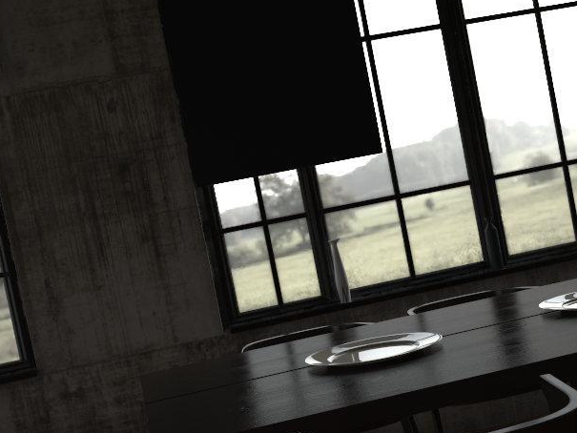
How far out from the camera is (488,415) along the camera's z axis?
549 centimetres

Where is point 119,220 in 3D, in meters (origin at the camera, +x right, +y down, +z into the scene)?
(-1.02, 0.03, 5.10)

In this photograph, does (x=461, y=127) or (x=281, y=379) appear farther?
(x=461, y=127)

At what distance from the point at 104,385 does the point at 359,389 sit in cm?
279

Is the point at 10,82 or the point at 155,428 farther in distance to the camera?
the point at 10,82

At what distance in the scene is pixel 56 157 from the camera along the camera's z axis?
504 centimetres

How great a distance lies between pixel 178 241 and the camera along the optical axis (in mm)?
5157

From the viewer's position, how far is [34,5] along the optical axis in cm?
506

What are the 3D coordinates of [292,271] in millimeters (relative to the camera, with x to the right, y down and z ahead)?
(24, 351, 5390)

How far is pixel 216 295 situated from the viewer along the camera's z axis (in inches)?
208

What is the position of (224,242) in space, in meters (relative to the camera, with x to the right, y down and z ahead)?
(-0.40, 0.17, 5.31)

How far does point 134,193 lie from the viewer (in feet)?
16.8

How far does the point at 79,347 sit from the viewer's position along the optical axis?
5011mm

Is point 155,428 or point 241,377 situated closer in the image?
point 155,428

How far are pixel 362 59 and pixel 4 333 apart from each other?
2.80 m

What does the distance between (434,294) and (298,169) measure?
1.18 meters

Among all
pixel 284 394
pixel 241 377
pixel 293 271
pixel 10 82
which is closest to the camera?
pixel 284 394

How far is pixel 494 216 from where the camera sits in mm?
5636

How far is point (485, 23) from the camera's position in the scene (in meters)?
5.73

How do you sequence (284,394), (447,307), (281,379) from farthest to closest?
(447,307) > (281,379) > (284,394)

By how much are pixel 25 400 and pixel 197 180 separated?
1.68m

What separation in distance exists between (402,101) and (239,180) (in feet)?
3.92

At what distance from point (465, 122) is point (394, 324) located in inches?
84.9
